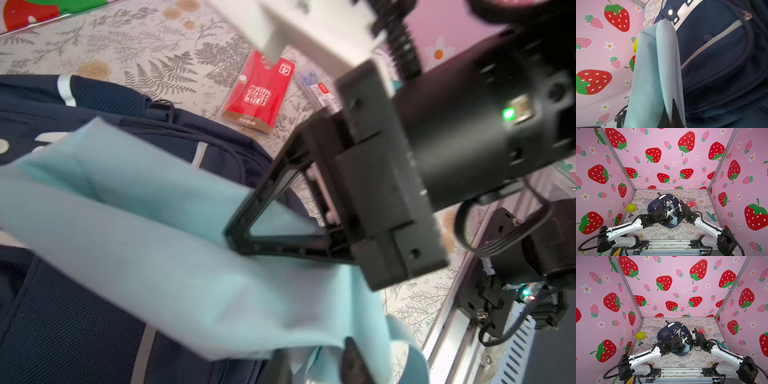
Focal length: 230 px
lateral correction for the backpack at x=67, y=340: Left.
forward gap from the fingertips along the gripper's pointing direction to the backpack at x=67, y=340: 3.1 in.
